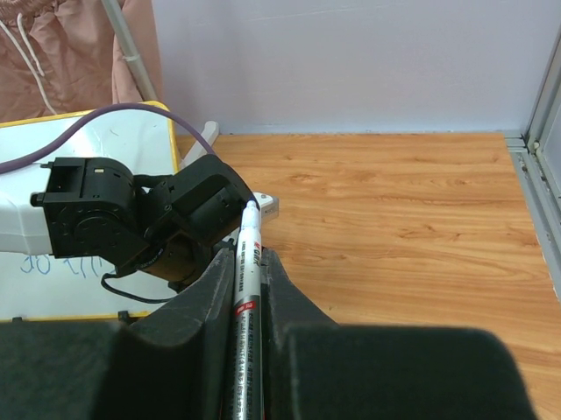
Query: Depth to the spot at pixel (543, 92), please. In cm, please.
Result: Close to 67.6 cm.
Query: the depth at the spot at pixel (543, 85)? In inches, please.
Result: Somewhere near 26.5 in.
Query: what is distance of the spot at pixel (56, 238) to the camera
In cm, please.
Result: Somewhere near 28.4 cm.
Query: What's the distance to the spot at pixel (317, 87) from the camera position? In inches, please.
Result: Roughly 30.3 in.
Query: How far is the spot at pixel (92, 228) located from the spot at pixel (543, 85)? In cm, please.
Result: ~75.7 cm
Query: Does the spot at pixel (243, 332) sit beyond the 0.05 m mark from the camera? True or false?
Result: true
